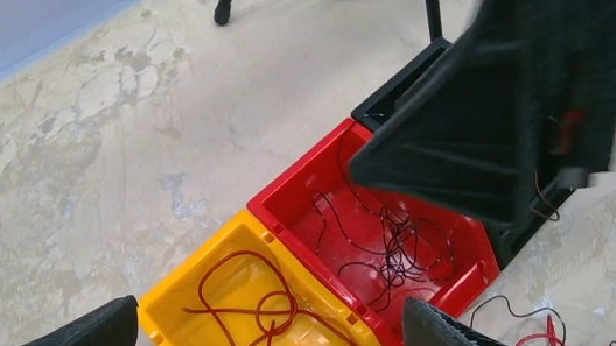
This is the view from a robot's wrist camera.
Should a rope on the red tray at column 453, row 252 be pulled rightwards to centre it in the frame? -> no
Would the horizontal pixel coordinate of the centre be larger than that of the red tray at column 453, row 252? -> no
